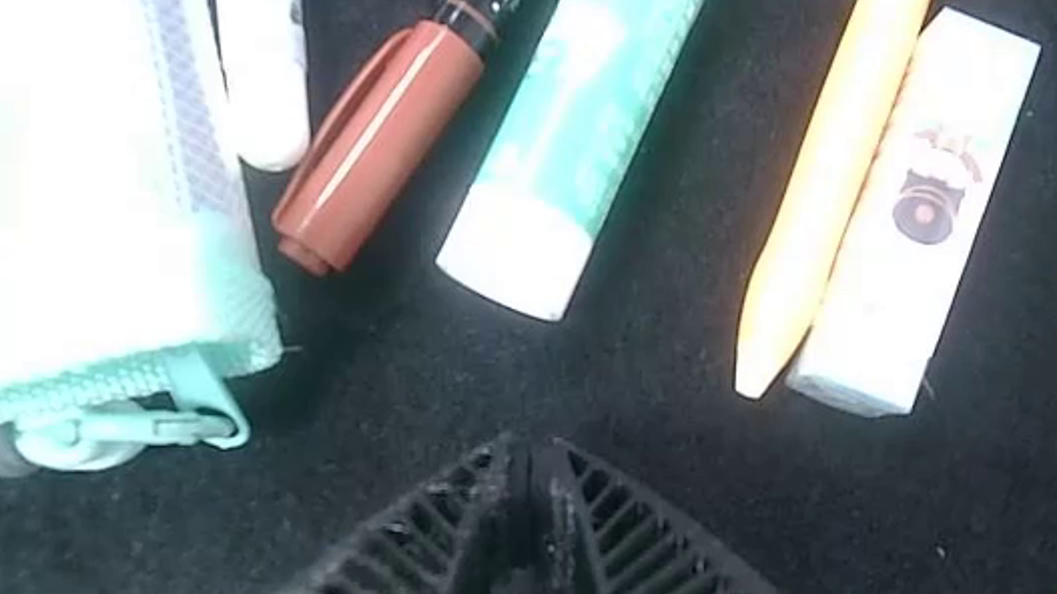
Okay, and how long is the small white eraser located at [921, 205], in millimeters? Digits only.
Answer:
62
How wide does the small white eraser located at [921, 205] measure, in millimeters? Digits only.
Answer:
17
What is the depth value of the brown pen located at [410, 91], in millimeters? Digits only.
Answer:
134
